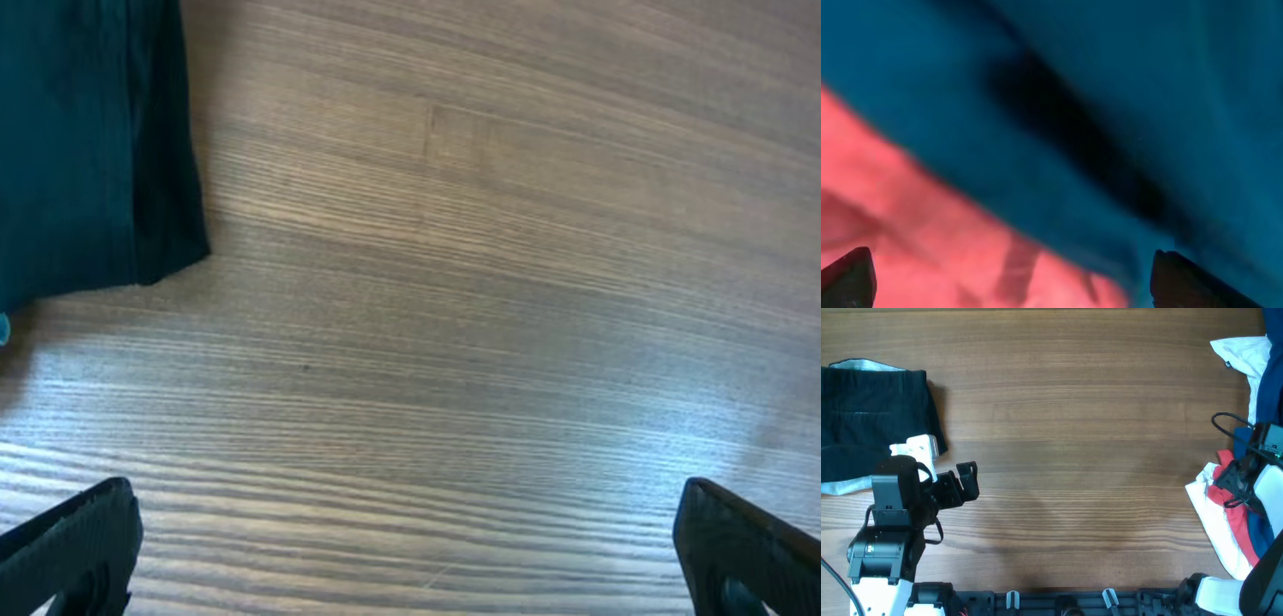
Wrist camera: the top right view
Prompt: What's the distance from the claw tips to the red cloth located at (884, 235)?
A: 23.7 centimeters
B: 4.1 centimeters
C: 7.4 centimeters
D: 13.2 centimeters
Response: B

